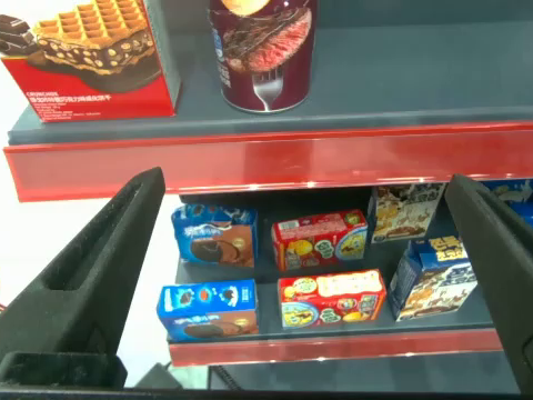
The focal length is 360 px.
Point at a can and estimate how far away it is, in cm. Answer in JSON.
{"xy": [262, 28], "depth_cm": 20.3}
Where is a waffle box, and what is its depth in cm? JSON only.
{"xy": [82, 49], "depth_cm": 20.7}
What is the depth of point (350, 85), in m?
0.266
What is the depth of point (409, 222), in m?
0.611
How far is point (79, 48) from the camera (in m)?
0.207
